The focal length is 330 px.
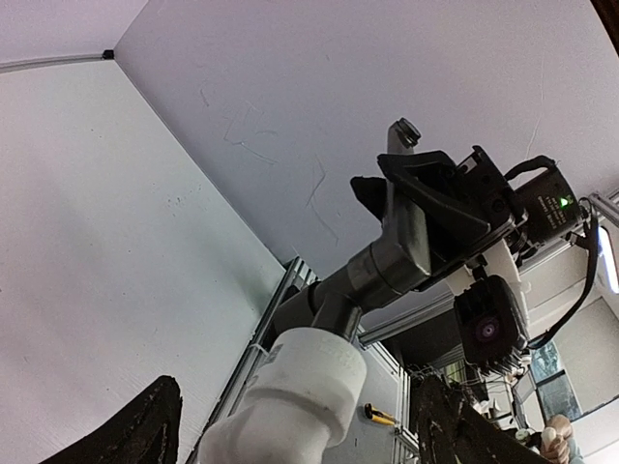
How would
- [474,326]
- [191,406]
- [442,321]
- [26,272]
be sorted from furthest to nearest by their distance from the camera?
[442,321], [191,406], [26,272], [474,326]

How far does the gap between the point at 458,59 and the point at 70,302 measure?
0.770 metres

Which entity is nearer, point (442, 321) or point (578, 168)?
point (578, 168)

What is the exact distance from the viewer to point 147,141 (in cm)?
64.0

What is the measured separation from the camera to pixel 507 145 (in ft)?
1.899

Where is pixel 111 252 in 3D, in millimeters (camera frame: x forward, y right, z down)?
(449, -291, 41)

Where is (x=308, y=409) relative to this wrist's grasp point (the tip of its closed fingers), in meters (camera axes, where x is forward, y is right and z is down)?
(-0.008, 0.002, 0.001)

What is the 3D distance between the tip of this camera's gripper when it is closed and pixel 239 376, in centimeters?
47.4

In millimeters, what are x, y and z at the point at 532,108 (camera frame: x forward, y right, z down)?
(532, 475, -241)

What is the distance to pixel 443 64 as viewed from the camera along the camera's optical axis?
1.804ft

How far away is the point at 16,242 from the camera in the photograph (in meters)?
0.326

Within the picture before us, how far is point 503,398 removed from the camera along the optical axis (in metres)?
2.526

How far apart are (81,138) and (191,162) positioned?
0.901ft

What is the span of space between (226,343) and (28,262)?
34.7 centimetres

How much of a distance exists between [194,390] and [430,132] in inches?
24.86

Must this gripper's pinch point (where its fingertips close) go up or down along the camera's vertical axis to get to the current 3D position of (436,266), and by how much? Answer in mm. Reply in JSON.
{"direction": "up", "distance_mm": 26}

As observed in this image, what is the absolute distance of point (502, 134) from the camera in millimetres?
573

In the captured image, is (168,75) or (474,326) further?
(168,75)

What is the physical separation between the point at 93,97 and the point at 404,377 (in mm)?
1163

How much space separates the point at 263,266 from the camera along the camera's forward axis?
2.434ft

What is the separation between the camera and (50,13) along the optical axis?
0.408 metres

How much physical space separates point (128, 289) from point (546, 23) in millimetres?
906

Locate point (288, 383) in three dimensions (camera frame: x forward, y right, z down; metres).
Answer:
(0.089, -0.004, 0.046)

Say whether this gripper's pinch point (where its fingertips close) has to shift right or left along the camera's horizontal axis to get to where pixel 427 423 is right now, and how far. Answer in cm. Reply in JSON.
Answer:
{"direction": "right", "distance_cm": 3.8}

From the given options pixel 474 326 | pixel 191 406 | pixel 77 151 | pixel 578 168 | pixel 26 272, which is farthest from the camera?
pixel 578 168

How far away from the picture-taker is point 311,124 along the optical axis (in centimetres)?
67.0

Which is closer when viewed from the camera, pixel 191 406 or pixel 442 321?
pixel 191 406
